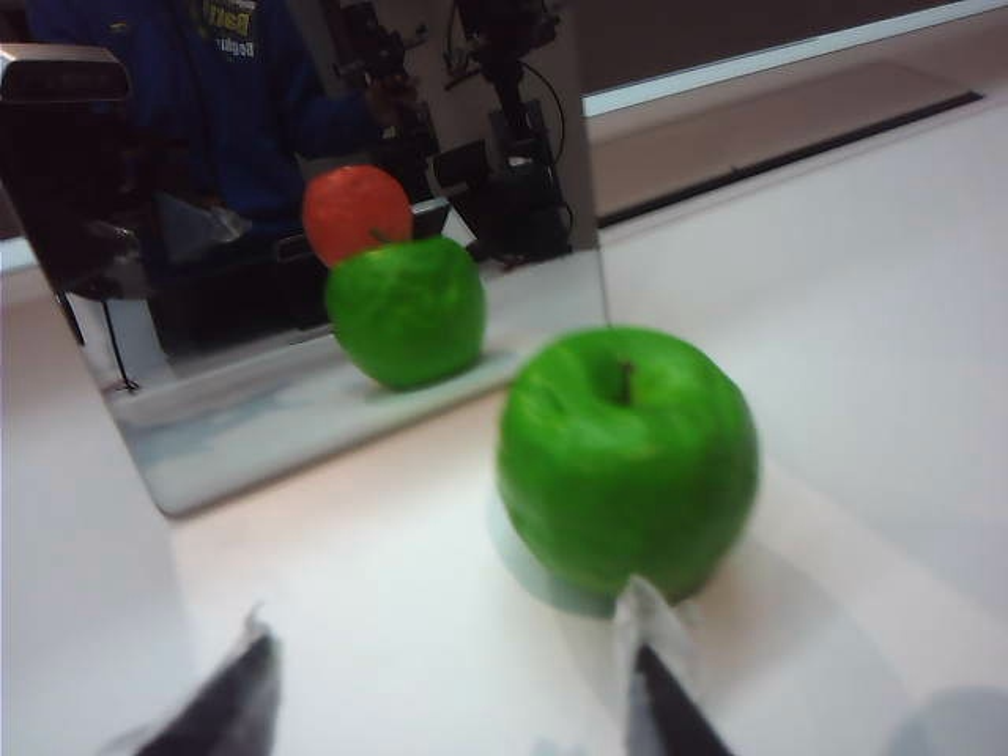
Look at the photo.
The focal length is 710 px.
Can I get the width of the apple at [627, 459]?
Maybe 7.6 cm.
